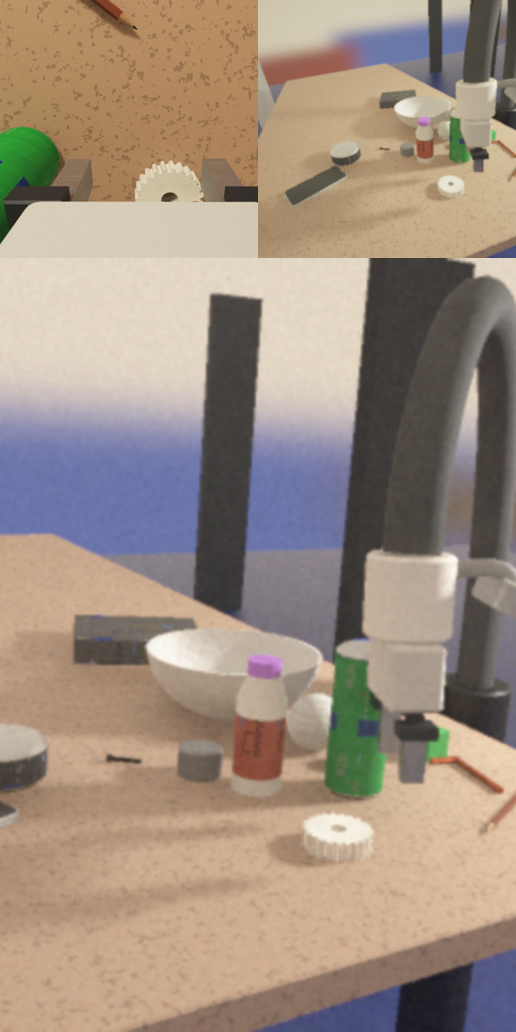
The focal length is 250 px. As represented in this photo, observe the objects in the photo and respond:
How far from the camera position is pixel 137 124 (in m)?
0.198

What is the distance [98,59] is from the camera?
7.22 inches

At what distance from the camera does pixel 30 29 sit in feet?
0.583

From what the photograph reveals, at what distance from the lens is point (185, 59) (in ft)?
0.599

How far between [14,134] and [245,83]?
174 mm

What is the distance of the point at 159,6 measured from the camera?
172 millimetres

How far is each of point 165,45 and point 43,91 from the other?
97 mm

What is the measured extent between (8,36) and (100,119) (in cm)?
8.6

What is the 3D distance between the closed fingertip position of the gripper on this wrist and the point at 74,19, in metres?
0.116

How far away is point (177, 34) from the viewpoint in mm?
177

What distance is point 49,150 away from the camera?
186mm

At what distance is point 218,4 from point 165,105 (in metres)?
0.080

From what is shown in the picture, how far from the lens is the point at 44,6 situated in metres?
0.173

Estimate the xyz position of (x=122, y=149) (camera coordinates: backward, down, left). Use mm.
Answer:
(-204, 16, 5)

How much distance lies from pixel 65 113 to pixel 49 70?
0.034 metres

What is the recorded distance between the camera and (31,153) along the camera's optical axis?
6.48 inches

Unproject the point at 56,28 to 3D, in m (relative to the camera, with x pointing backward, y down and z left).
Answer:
(-0.177, -0.070, 0.051)

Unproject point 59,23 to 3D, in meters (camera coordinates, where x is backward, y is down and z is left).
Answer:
(-0.176, -0.073, 0.048)

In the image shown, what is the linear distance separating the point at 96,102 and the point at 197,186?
10.4cm
